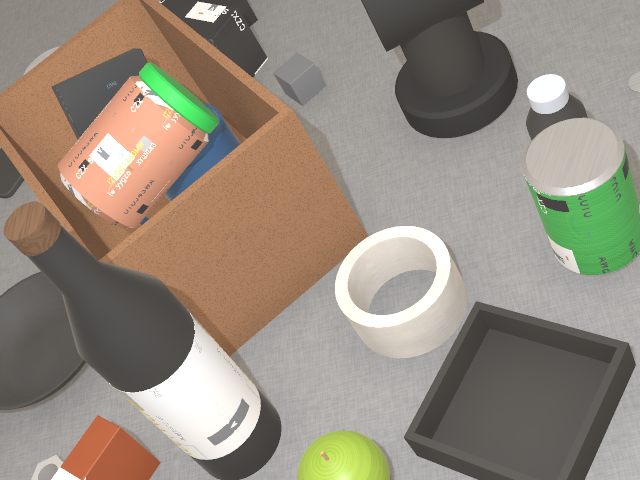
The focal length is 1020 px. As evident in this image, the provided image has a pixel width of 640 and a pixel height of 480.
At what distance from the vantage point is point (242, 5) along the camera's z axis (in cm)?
116.7

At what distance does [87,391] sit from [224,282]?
19.3cm

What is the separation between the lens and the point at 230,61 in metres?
0.868

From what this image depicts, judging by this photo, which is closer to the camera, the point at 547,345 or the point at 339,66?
the point at 547,345

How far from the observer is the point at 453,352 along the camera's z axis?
0.773 meters

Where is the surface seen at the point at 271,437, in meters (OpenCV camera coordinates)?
(-0.039, 0.158, 0.814)

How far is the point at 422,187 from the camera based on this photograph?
3.049 feet

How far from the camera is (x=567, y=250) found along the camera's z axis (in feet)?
2.569

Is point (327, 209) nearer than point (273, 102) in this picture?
No

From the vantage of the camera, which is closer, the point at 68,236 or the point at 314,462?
the point at 68,236

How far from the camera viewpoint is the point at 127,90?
85.8 cm

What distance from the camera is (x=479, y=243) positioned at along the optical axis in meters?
0.865

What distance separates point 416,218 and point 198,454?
28.6cm

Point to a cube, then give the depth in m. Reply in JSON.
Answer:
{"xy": [299, 79], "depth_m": 1.043}

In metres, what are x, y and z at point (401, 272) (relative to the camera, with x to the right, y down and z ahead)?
(0.070, 0.028, 0.879)

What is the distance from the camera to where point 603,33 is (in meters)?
0.956

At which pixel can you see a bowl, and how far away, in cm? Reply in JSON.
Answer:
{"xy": [34, 343], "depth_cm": 100.3}

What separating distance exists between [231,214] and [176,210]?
2.01 inches

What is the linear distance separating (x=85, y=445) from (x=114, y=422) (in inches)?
3.64
